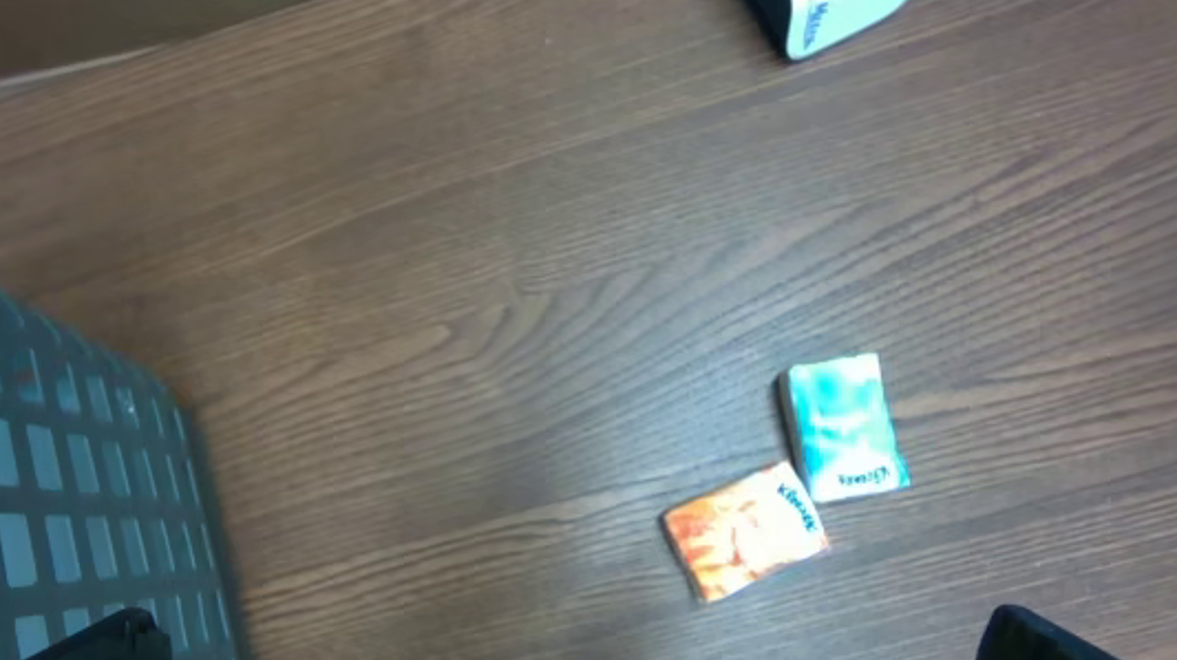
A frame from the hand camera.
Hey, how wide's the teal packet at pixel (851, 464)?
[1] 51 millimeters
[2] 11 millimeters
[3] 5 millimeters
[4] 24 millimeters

[1]

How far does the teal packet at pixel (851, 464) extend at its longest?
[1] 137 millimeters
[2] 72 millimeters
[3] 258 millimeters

[2]

